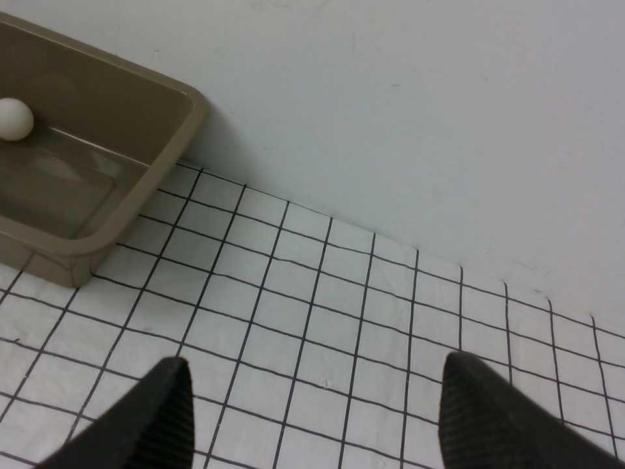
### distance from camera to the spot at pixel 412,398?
50.2 cm

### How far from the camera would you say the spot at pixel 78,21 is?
54.4 cm

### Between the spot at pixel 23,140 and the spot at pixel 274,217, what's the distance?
26.0 cm

